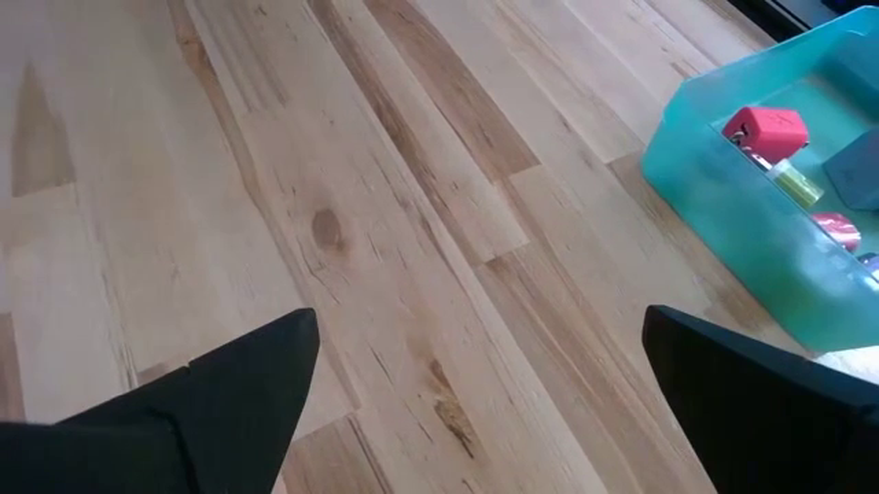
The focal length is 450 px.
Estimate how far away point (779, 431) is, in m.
0.07
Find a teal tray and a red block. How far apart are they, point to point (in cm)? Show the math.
Teal tray: pixel (813, 76), depth ≈ 40.6 cm
Red block: pixel (767, 129), depth ≈ 31.3 cm
Difference across the image ≈ 13.3 cm
Depth difference = 40.6 − 31.3 = 9.3 cm
Straight-line distance = √(difference across the image² + depth difference²) = √(13.3² + 9.3²) = 16.2 cm
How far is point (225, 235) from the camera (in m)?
0.25
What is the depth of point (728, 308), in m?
0.28
